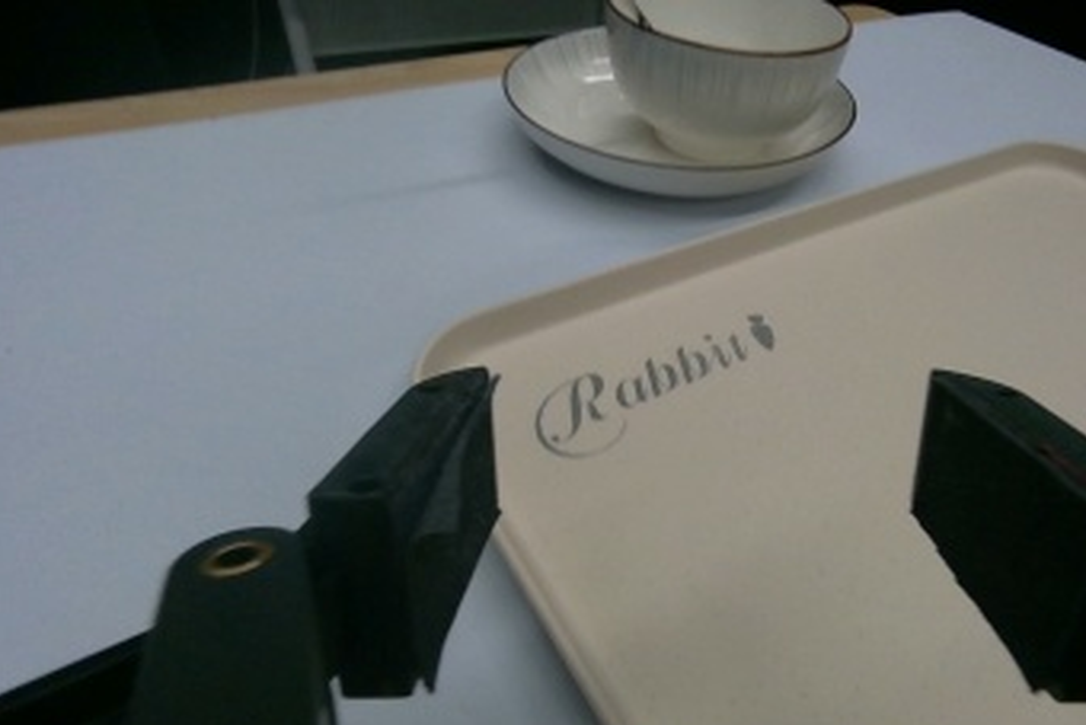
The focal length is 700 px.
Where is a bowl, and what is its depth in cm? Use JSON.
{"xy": [723, 62], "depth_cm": 28.7}
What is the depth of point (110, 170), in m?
0.315
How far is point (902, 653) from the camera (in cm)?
17.8
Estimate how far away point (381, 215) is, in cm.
30.8
